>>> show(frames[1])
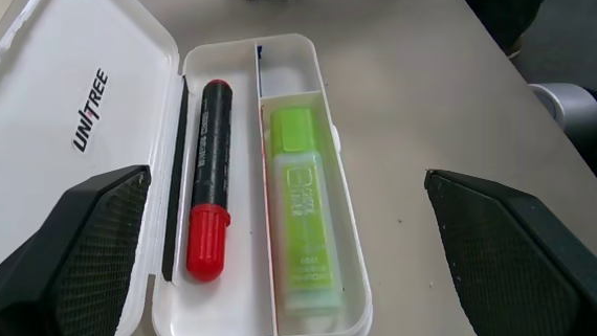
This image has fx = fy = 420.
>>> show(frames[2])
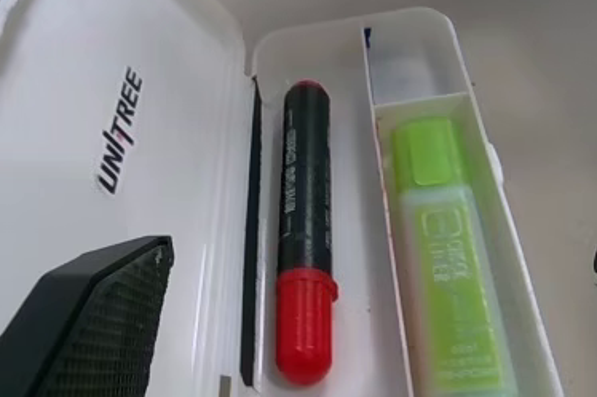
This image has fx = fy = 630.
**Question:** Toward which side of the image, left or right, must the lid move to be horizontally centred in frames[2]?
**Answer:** Right.

